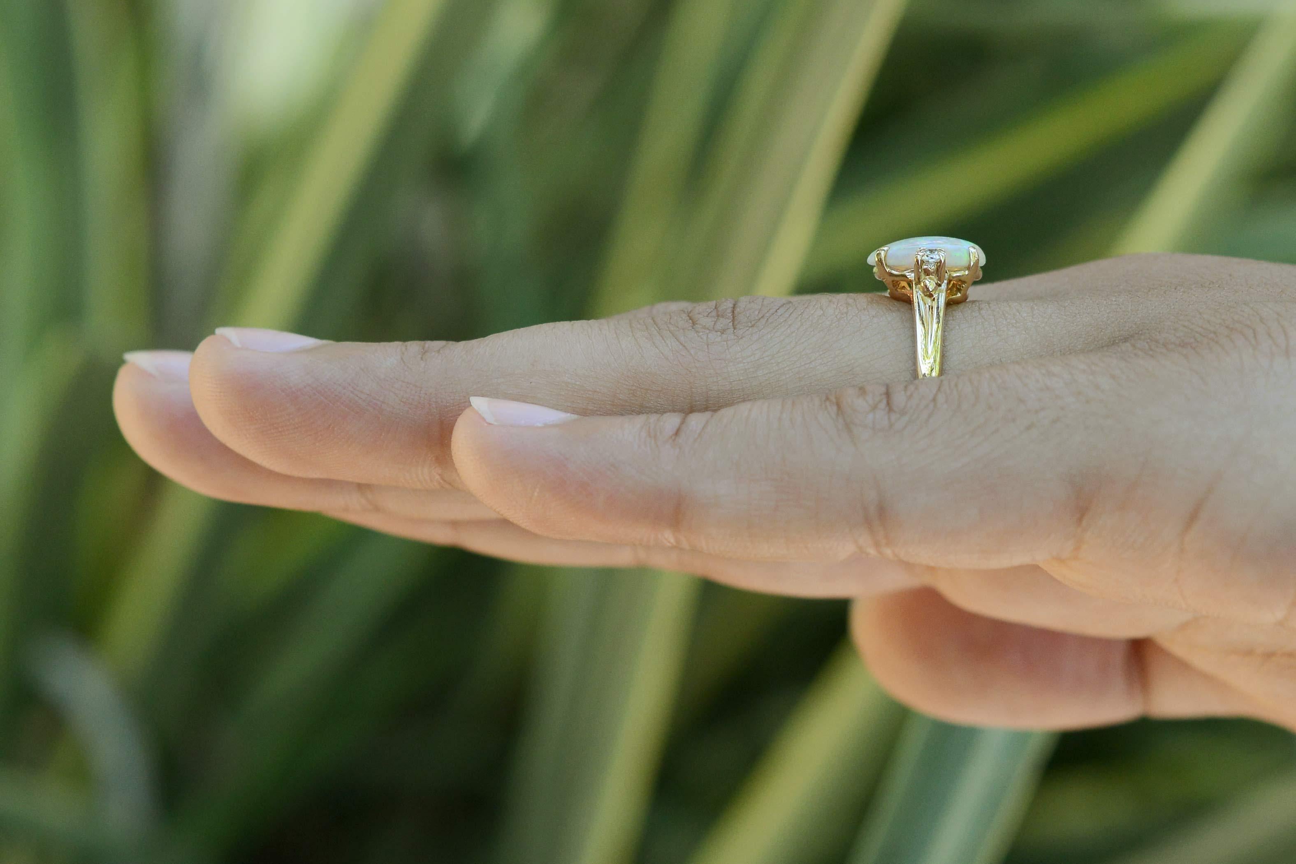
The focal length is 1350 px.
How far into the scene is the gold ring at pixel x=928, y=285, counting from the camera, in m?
about 0.124 m
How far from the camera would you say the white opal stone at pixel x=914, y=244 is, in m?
about 0.126 m
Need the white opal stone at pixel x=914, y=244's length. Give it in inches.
about 0.4 in
